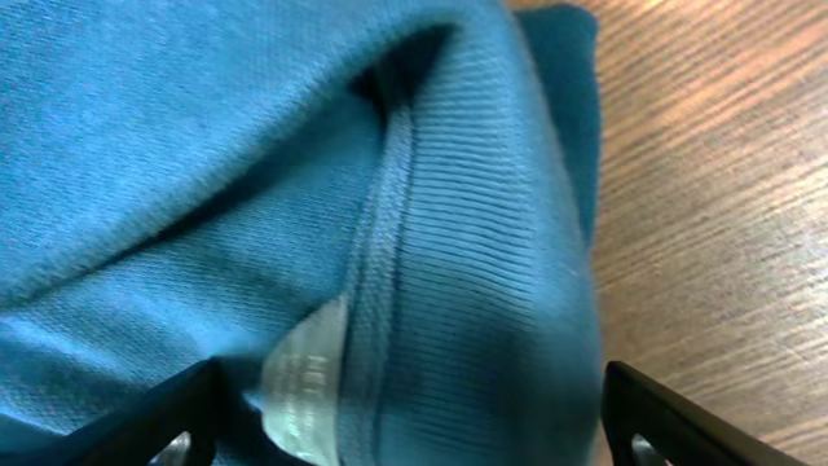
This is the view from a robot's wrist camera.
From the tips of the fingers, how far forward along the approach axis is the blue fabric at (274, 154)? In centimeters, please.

2.8

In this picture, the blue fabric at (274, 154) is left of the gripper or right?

left

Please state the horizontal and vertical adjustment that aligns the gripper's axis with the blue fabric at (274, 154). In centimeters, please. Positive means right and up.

[-3.3, 4.5]

